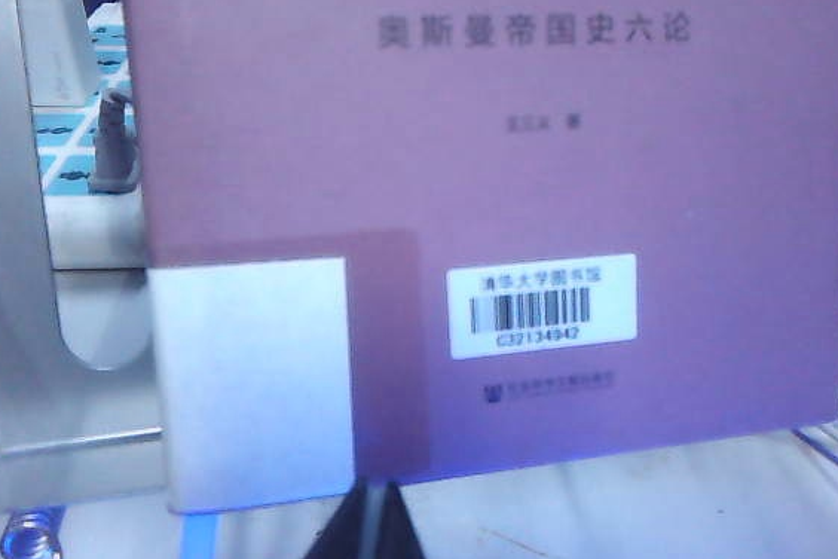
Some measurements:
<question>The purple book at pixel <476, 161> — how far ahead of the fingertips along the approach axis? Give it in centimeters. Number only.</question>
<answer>4.7</answer>
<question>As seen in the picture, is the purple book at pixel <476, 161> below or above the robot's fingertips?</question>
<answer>above</answer>
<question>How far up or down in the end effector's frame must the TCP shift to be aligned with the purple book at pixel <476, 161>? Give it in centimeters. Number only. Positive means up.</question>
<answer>3.0</answer>
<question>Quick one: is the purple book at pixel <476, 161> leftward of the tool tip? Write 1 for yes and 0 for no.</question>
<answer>0</answer>
